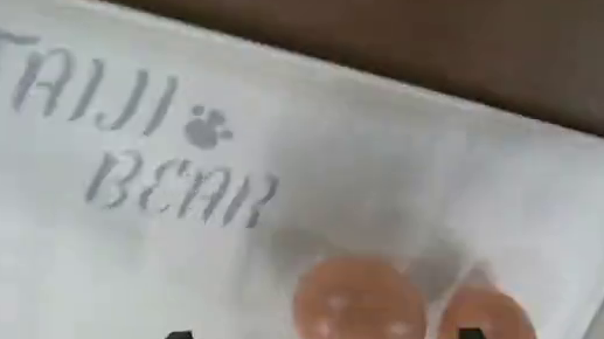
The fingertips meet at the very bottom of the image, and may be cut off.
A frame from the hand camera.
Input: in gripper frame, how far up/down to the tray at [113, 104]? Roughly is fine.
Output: 8 centimeters up
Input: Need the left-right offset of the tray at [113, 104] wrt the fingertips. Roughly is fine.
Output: 7 centimeters to the left
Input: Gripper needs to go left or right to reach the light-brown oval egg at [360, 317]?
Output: right
